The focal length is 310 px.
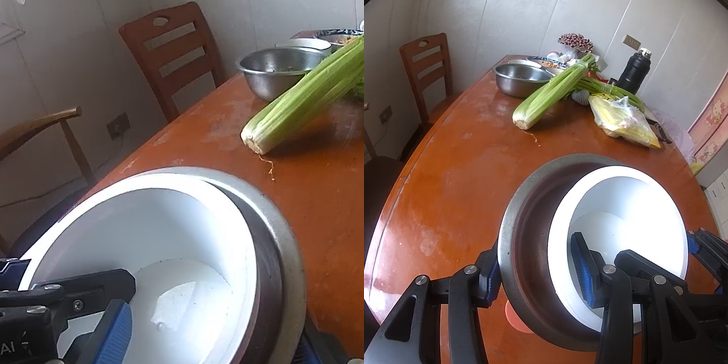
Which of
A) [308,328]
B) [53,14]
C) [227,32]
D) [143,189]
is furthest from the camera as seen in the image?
[227,32]

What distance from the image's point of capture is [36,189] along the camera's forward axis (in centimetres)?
97.6

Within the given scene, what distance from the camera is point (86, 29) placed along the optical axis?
1039mm

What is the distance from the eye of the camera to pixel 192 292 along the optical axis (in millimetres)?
140

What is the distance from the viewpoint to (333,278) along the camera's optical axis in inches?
8.37

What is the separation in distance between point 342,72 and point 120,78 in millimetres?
1043

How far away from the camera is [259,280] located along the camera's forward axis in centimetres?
8.7

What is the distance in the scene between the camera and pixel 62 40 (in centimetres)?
97.2

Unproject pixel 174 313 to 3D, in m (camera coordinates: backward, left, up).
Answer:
(-0.137, 0.004, -0.062)

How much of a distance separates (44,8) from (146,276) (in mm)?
1077

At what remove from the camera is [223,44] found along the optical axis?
3.956 ft

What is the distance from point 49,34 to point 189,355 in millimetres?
1103

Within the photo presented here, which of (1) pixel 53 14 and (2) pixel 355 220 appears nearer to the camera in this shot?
(2) pixel 355 220

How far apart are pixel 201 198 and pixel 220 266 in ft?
0.125

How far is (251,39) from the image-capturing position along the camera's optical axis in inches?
44.08

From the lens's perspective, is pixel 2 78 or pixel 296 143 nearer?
pixel 296 143

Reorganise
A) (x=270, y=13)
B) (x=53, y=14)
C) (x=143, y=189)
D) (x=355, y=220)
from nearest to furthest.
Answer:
(x=143, y=189), (x=355, y=220), (x=53, y=14), (x=270, y=13)

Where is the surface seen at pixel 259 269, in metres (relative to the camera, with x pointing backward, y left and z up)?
(-0.090, -0.024, -0.026)

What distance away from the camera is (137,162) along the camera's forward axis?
0.426m

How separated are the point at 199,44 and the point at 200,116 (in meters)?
0.801

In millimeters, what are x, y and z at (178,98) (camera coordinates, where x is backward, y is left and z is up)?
(-1338, 18, 371)

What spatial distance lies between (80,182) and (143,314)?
40.67 inches

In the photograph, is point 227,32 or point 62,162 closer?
point 62,162
